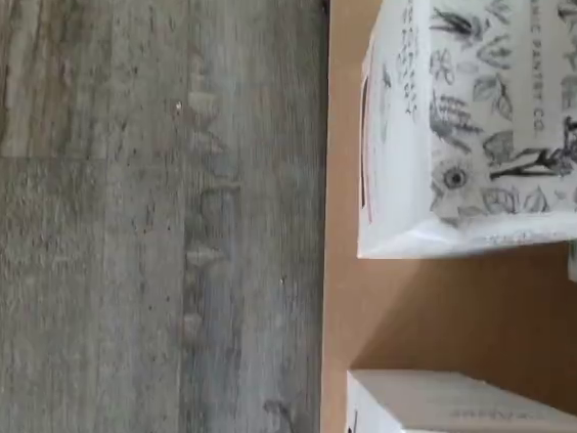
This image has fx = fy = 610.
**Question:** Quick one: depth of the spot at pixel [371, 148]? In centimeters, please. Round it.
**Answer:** 29cm

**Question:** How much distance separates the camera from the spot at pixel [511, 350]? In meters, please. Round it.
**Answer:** 0.35m

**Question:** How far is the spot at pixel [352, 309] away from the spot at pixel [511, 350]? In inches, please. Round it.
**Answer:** 4in

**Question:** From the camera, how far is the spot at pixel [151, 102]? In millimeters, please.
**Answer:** 445mm

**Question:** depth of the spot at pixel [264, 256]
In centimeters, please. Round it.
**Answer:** 43cm

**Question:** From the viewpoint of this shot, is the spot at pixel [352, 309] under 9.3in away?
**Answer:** No

